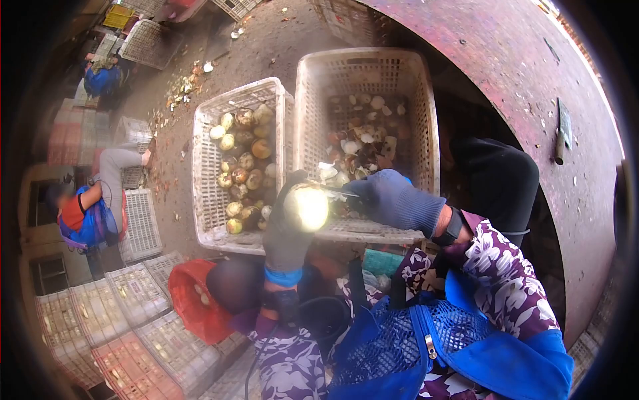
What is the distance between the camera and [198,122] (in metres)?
0.595

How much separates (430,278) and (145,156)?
167.9 cm

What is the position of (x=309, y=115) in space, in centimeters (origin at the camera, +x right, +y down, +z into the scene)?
(-2.4, -27.7, 54.8)

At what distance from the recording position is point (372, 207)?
0.280m

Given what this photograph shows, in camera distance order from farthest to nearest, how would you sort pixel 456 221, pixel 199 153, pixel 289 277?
pixel 199 153 → pixel 289 277 → pixel 456 221

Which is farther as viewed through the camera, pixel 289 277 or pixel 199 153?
pixel 199 153

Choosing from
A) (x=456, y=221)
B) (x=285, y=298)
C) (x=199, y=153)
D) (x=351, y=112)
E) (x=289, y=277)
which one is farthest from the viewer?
(x=351, y=112)

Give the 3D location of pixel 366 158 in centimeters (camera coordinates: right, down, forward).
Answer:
(16.6, -18.0, 67.1)

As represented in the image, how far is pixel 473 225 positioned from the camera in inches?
9.04

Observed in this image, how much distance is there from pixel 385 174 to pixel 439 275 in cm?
23.1

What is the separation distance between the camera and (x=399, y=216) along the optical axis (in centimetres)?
26.4

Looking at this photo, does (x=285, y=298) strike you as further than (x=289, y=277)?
No

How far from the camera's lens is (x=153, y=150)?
3.510ft

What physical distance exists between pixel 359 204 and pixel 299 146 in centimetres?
27.9

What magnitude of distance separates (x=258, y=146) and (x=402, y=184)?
577 mm

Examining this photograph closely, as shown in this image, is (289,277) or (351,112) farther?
(351,112)

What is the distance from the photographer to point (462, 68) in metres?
0.281

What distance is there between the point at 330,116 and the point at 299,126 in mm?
281

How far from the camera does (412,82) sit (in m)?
0.617

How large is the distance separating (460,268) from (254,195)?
73.1 cm

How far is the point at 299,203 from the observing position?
0.264m

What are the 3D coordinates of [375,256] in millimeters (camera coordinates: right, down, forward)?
(137, 108, 465)

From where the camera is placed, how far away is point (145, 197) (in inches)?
43.14
